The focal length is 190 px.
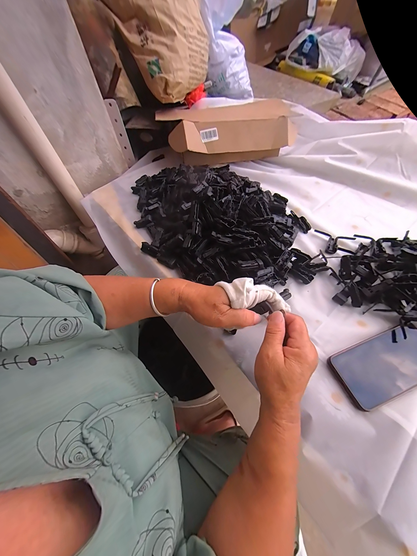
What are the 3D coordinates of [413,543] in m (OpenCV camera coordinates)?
(0.212, 0.275, 0.201)

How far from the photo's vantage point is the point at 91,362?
235mm

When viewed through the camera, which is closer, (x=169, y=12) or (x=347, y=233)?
(x=347, y=233)

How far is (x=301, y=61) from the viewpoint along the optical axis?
118.2 centimetres

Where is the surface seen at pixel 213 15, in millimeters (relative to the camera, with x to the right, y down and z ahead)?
(16, -919, 681)

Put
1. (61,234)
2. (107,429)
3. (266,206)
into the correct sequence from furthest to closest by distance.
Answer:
(61,234)
(266,206)
(107,429)

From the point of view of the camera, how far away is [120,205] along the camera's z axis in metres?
0.543

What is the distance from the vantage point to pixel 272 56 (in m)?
1.332

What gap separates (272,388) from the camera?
213 mm

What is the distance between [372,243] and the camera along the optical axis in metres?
0.423

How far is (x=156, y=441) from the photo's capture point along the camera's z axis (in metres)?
0.238

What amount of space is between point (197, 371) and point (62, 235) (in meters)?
0.626

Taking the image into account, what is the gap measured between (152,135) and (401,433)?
944 millimetres

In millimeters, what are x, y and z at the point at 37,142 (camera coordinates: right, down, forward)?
(-441, -351, 502)

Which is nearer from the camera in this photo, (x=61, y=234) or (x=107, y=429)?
(x=107, y=429)

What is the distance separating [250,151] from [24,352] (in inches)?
26.94

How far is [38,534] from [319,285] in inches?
17.68

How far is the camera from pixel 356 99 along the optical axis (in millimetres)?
1149

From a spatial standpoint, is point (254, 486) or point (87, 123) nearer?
point (254, 486)

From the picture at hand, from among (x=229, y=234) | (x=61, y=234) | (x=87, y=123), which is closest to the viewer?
(x=229, y=234)

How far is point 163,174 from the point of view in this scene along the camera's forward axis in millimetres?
562

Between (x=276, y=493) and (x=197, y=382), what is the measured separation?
0.284 meters

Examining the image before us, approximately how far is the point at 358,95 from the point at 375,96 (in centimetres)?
13.7
